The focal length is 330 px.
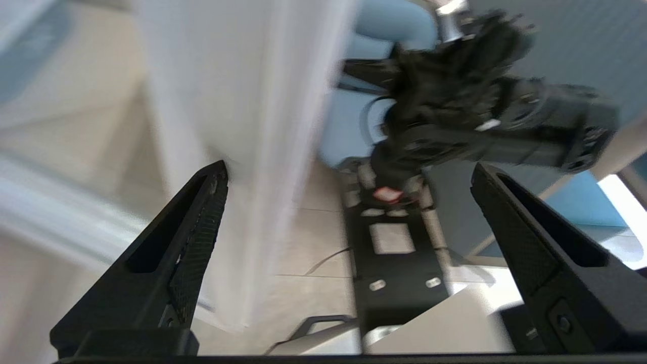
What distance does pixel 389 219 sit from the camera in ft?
1.73

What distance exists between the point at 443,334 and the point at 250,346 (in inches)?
41.91

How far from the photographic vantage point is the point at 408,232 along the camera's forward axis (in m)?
0.52

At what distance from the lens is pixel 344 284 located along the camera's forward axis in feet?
4.58

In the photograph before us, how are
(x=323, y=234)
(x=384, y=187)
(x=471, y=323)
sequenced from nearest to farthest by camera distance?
(x=471, y=323) → (x=384, y=187) → (x=323, y=234)

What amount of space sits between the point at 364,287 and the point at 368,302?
0.77 inches

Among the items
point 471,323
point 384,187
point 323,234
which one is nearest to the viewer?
point 471,323

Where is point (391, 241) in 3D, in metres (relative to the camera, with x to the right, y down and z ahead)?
(0.102, 0.092, 0.501)

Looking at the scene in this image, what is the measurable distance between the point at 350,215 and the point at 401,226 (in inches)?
3.29

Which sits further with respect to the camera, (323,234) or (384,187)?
(323,234)

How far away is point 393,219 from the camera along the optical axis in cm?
52.9

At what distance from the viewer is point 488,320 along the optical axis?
0.22 meters

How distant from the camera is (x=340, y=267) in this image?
1442mm

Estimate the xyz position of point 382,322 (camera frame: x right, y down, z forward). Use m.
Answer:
(0.075, 0.181, 0.420)

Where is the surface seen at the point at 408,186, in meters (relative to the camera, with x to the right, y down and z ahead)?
(0.129, 0.008, 0.510)

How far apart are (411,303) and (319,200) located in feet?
3.96

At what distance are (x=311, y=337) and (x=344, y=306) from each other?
386 mm

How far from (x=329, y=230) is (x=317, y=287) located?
11.55 inches

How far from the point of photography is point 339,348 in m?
0.90

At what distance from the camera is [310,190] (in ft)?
5.42

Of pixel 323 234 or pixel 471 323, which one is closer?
pixel 471 323

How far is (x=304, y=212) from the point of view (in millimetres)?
1572
